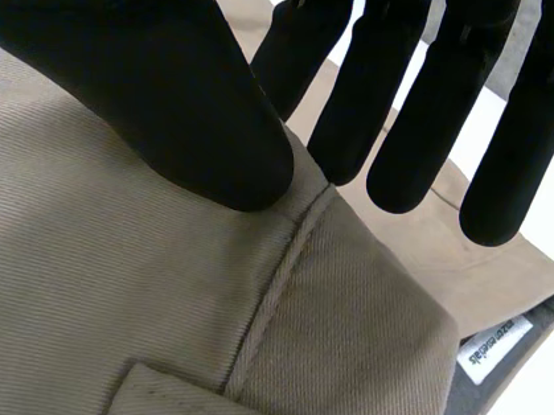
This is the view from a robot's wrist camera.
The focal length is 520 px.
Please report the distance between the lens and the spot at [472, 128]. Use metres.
About 0.498 m.
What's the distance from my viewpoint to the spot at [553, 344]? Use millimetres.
Estimated at 266 mm.
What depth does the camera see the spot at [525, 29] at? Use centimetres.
It's 58.3 cm away.
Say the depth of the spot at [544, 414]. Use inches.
Roughly 8.8 in.
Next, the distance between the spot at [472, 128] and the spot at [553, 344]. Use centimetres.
Roughly 28.1 cm in a straight line.
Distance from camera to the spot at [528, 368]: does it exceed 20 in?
No.
